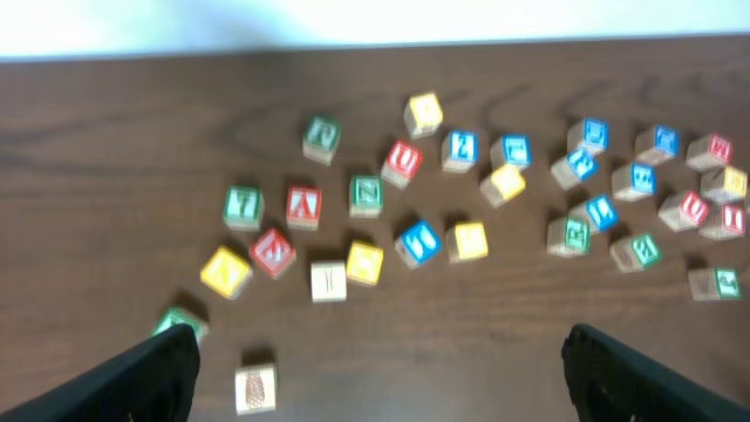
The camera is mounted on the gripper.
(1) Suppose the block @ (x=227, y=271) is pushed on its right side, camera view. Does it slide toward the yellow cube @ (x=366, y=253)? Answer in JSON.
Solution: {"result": "no"}
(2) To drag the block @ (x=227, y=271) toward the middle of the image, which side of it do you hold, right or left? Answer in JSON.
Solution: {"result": "right"}
